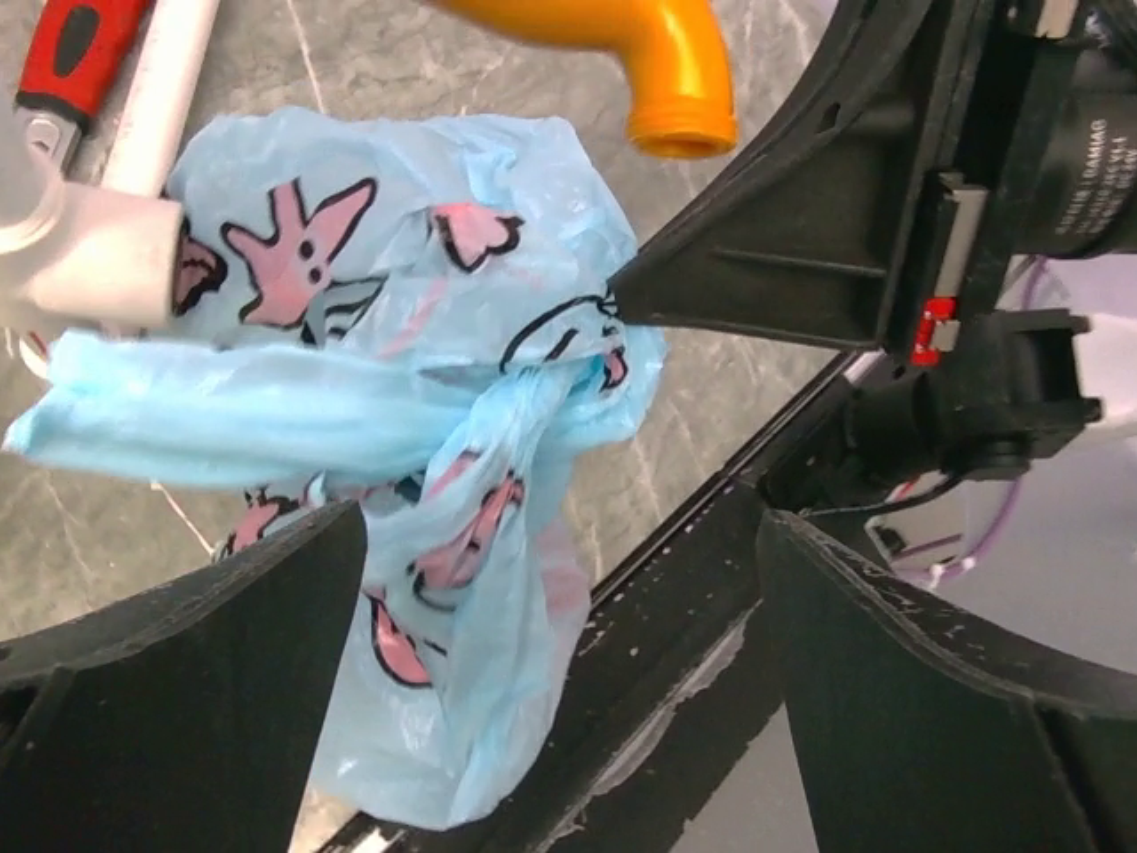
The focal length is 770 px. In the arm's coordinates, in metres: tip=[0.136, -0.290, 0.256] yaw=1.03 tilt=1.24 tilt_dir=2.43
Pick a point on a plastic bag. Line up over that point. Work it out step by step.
Plastic bag: at (429, 363)
Where the gripper would land: (472, 558)
Gap right in the image ≈ -0.017 m
Gap up in the image ≈ 0.046 m
Image right, in the arm's axes = (cos(yaw), sin(yaw)) = (cos(1.03), sin(1.03)) = (0.515, 0.857)
Image up, in the arm's axes = (-sin(yaw), cos(yaw)) = (-0.857, 0.515)
Move = gap right · image right + gap up · image up = -0.017 · (0.515, 0.857) + 0.046 · (-0.857, 0.515) = (-0.048, 0.009) m
New position = tip + move = (0.136, -0.290) + (-0.048, 0.009) = (0.088, -0.281) m
Distance to move = √((-0.048)² + 0.009²) = 0.049 m
Lined up already (within 0.02 m)? 0.049 ≥ 0.02, so no
